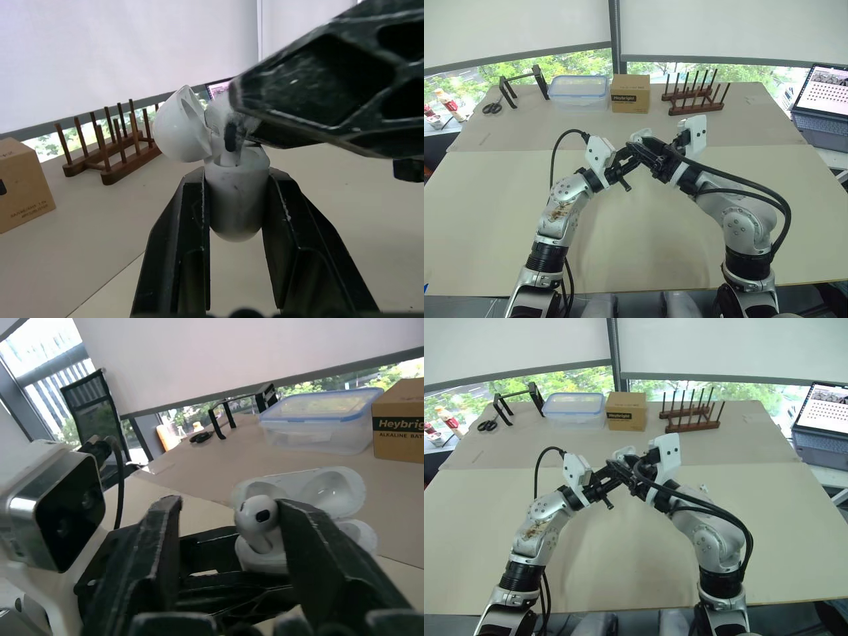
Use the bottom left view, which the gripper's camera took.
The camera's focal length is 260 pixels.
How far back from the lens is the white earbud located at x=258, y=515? 3.6 in.
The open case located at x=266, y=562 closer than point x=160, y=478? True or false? True.
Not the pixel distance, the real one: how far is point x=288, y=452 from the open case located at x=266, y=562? 16.3 in.
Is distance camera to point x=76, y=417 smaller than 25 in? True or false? False.
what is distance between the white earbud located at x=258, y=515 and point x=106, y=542 3.4 in.
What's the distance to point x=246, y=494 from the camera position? 4.0 in.
